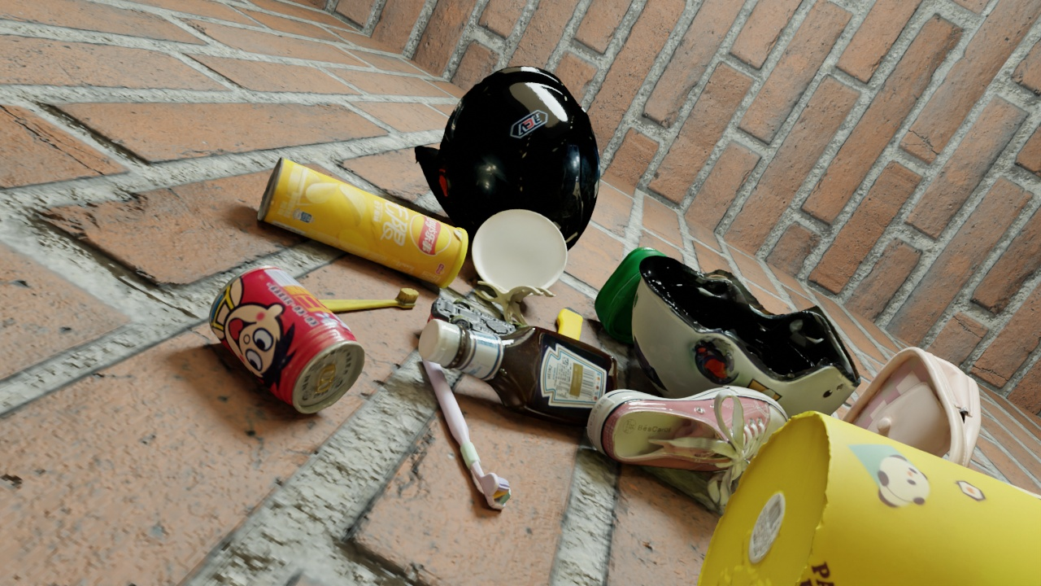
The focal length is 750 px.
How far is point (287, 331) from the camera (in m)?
0.483
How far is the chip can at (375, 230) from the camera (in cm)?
79.7
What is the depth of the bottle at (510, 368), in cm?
66.3
